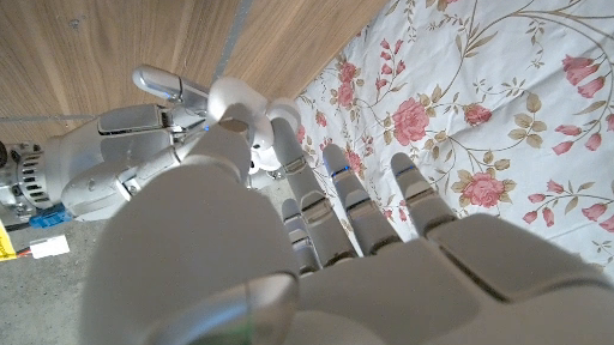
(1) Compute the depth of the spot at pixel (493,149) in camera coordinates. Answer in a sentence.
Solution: The depth is 43.3 cm.
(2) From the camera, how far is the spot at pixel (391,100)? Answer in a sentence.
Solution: It's about 57.1 cm away.
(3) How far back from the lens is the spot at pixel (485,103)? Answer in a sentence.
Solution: It's about 43.6 cm away.
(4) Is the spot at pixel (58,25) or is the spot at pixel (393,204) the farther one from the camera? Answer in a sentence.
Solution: The spot at pixel (393,204) is more distant.
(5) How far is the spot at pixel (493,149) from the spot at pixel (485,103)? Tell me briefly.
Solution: Close to 6.8 cm.
